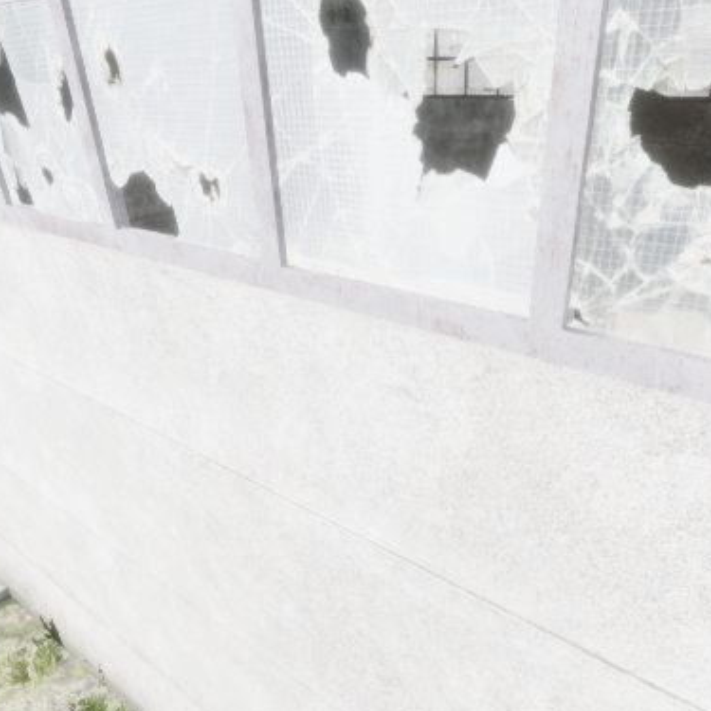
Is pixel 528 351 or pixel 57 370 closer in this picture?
pixel 528 351

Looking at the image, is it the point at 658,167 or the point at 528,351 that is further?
the point at 658,167

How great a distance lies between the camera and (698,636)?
1575mm

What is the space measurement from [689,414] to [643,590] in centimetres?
59

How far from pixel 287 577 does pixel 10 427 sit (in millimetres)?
3158

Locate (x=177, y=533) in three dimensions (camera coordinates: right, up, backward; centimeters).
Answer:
(-106, -109, -366)

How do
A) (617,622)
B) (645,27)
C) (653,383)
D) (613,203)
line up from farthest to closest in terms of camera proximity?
1. (613,203)
2. (645,27)
3. (617,622)
4. (653,383)

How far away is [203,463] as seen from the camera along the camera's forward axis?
3121 millimetres

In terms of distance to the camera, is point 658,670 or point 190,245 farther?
point 190,245

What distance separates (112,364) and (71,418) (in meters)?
0.94

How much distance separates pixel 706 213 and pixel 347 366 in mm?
16509

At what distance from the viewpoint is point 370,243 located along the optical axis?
758 inches

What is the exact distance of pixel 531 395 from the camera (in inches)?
66.8

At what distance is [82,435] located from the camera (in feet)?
13.3

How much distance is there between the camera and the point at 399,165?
2131 cm

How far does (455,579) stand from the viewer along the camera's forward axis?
2163 mm

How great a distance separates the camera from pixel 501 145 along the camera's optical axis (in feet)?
61.1

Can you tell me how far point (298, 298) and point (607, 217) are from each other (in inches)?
669

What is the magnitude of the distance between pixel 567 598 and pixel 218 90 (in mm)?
17075

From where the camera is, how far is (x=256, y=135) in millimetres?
2167

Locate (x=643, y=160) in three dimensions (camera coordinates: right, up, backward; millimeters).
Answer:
(7658, 5078, -16097)

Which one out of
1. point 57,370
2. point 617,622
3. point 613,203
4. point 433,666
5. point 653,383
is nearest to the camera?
point 653,383

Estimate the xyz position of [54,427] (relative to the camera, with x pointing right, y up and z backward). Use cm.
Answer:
(-207, -52, -435)
